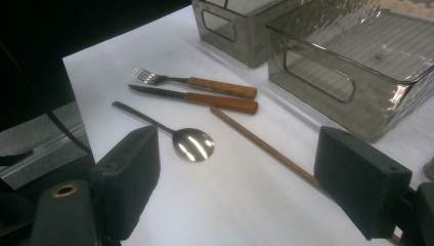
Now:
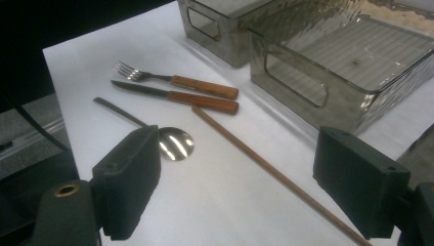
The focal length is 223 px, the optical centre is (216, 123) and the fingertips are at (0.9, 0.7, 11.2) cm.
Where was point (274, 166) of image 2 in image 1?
[299, 165]
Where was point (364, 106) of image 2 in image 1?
[397, 98]
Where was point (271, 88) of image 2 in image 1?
[291, 86]
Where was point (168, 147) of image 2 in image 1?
[187, 148]
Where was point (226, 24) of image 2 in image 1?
[243, 23]
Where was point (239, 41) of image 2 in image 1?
[255, 40]
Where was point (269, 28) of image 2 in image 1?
[287, 25]
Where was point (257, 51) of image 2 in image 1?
[275, 49]
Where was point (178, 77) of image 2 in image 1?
[195, 78]
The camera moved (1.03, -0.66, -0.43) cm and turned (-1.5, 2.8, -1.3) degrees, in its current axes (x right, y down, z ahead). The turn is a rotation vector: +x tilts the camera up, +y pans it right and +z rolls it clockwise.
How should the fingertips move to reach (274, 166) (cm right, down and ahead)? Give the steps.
Same point in image 1: (299, 165)
Lens distortion: small
With the camera's turn undone = (299, 165) rotated by (1.5, -2.8, 1.3) degrees = (286, 160)
Shift in x = 286 - 274 = 12 px
Pixels from centre = 286 - 216 = 70 px
Depth = (focal length * move right - pixels from centre * move ahead) / shift = (223 * 1.03 - 70 * (-0.43)) / 12 = (229.69 - (-30.1)) / 12 = 259.79 / 12 = 21.6 cm
Right of the camera = (x - centre x) * depth / focal length = (274 - 216) * 21.6 / 223 = 5.6 cm
Down from the camera = (y - centre y) * depth / focal length = (166 - 123) * 21.6 / 223 = 4.2 cm
Offset = (right, down, depth) - fingertips = (5.6, 4.2, 21.6) - (0.9, 0.7, 11.2) = (4.7, 3.5, 10.4) cm
Between the fingers? no
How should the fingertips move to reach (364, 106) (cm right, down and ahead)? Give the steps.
Same point in image 1: (397, 98)
Lens distortion: small
With the camera's turn undone = (397, 98) rotated by (1.5, -2.8, 1.3) degrees = (381, 97)
Shift in x = 381 - 364 = 17 px
Pixels from centre = 381 - 216 = 165 px
Depth = (focal length * move right - pixels from centre * move ahead) / shift = (223 * 1.03 - 165 * (-0.43)) / 17 = (229.69 - (-70.95)) / 17 = 300.64 / 17 = 17.7 cm
Right of the camera ≈ 11.9 cm
Down from the camera ≈ -1.4 cm
Offset = (right, down, depth) - fingertips = (11.9, -1.4, 17.7) - (0.9, 0.7, 11.2) = (11.0, -2.1, 6.5) cm
Between the fingers? no
